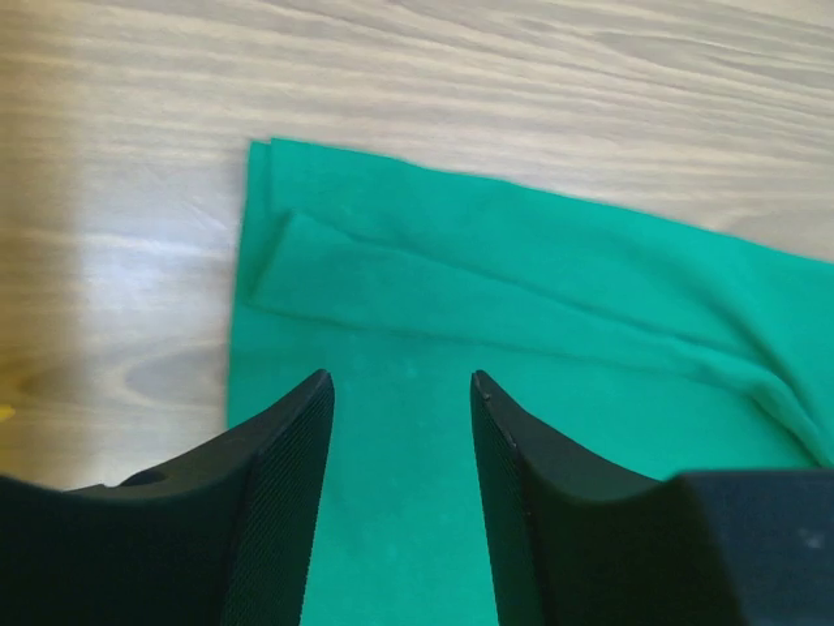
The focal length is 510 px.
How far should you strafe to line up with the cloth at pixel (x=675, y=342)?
147 millimetres right
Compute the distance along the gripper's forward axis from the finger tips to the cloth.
85 millimetres
